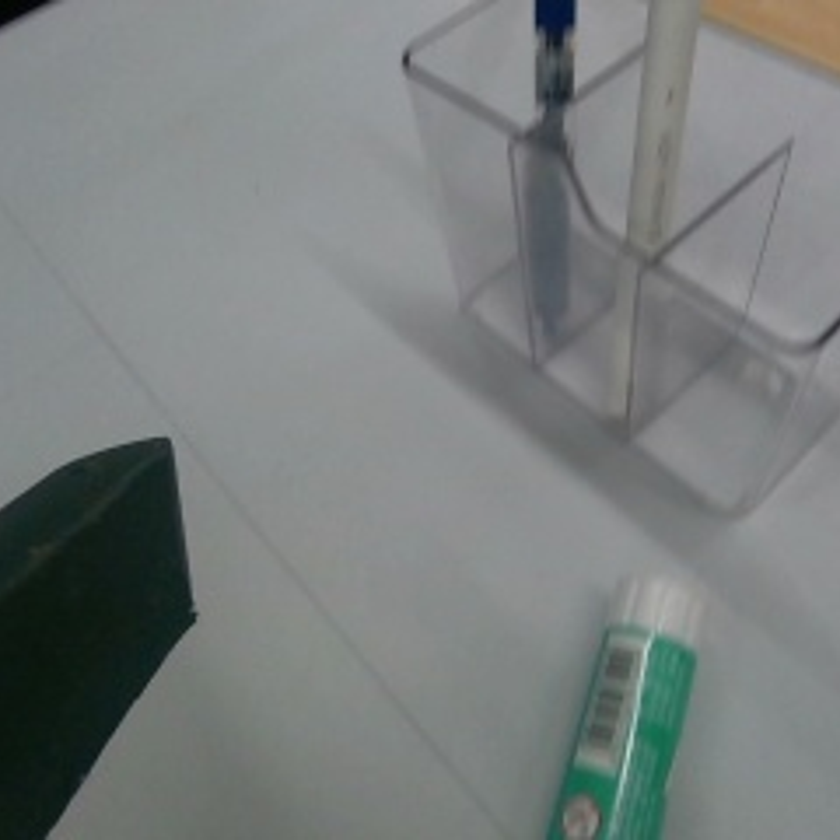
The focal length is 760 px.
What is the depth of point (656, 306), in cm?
17.8
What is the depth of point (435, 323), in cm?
28.1
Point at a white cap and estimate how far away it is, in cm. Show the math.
Location: (656, 600)
Edges: (617, 591), (697, 616)
Size in pixels = sqrt((697 - 617)**2 + (616 - 591)**2) = 84 px
Actual size ~ 2.1 cm
Depth = focal length * actual size / size in pixels = 760 * 2.1 / 84 = 19.0 cm
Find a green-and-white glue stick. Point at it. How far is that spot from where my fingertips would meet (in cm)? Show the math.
Where the fingertips would meet: pixel (548, 463), depth ~ 11.2 cm
Green-and-white glue stick: pixel (610, 799), depth ~ 17.0 cm
Forward = object depth - fingertip depth = 17.0 - 11.2 = 5.8 cm
Right of the fingertips ~ 1.8 cm
Down from the fingertips ~ 7.9 cm
Total distance = sqrt(forward**2 + right**2 + down**2) = sqrt(5.8**2 + 1.8**2 + 7.9**2) = 10.0 cm
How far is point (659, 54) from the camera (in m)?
0.189
